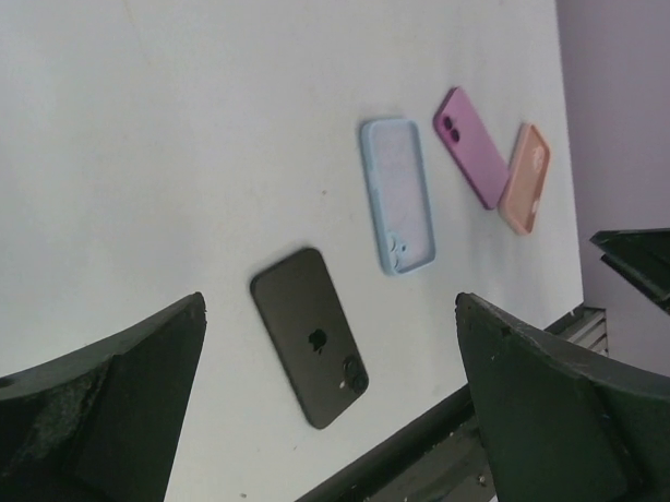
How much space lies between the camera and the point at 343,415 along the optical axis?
0.38 m

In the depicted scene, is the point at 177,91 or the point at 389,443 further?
the point at 389,443

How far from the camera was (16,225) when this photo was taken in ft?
0.76

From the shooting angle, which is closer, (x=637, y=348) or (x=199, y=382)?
(x=199, y=382)

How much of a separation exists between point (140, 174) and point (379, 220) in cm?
21.6

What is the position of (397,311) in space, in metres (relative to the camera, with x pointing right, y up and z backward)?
(0.063, -0.061, -0.426)

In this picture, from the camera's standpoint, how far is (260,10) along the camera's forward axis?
328mm

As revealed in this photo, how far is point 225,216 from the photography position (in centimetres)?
30.9

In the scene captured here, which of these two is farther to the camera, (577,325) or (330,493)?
(577,325)

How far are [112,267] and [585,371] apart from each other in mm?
259

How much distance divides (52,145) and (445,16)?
1.397 feet

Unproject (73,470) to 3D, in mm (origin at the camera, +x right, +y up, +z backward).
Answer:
(-47, -39, -75)

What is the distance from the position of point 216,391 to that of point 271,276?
92mm

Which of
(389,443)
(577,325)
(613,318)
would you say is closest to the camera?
(389,443)

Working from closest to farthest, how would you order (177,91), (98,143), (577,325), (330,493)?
1. (98,143)
2. (177,91)
3. (330,493)
4. (577,325)

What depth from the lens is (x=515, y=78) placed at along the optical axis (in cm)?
58.2

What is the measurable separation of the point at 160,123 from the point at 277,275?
13.6cm

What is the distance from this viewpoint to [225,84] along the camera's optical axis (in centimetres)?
31.0

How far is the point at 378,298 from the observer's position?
409 mm

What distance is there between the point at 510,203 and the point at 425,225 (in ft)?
0.56

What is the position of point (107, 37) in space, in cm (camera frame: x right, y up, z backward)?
(-14.0, 13.1, -26.0)

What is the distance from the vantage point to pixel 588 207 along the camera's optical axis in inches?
29.82

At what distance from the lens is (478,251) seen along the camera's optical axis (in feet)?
1.71
